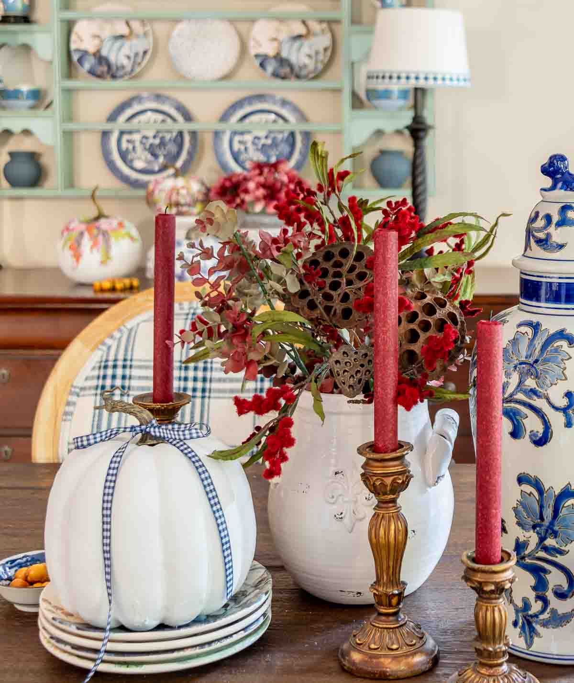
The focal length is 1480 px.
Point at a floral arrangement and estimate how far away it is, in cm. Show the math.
Location: (328, 301)
Endpoints: (186, 360), (492, 243)
Size in pixels = sqrt((492 - 186)^2 + (360 - 243)^2) = 328 px
Actual size: about 34.6 cm
Distance = focal length * actual size / size in pixels = 1480 * 34.6 / 328 = 156.1 cm
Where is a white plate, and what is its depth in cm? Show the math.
Location: (151, 655)
Endpoints: (50, 641), (268, 616)
Size in pixels = sqrt((268 - 50)^2 + (641 - 616)^2) = 219 px
Actual size: about 21.7 cm
Distance = focal length * actual size / size in pixels = 1480 * 21.7 / 219 = 146.6 cm
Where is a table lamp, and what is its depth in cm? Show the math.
Location: (418, 67)
Endpoints: (418, 7), (420, 218)
Size in pixels = sqrt((420 - 418)^2 + (218 - 7)^2) = 211 px
Actual size: about 58.2 cm
Distance = focal length * actual size / size in pixels = 1480 * 58.2 / 211 = 408.2 cm
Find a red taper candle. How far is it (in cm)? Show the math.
Location: (489, 441)
Endpoints: (487, 562), (489, 322)
Size in pixels = sqrt((489 - 487)^2 + (562 - 322)^2) = 240 px
Actual size: about 20.8 cm
Distance = focal length * actual size / size in pixels = 1480 * 20.8 / 240 = 128.3 cm
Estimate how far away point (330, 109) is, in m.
4.776
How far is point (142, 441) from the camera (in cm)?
151.8
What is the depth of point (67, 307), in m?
4.035
